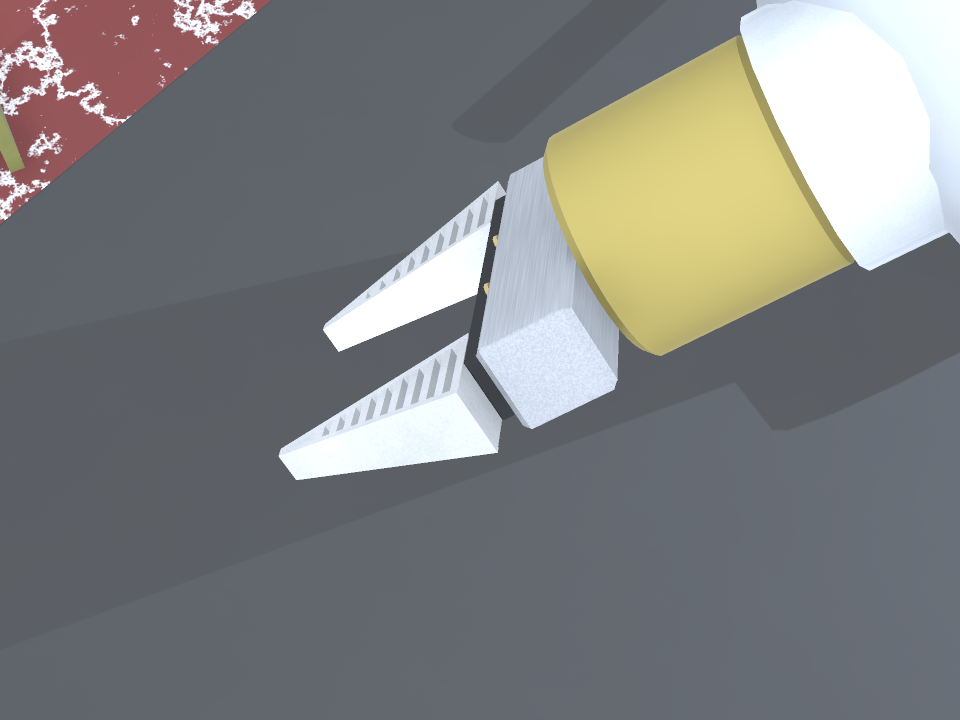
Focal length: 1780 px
The real-world distance between the surface at <570, 595> and the surface at <525, 393> is approximately 15 in.
The z-distance from the camera to the surface at <466, 309> is 37 in.
The Euclidean distance from the surface at <6, 595> to the surface at <452, 369> measures 17 in.
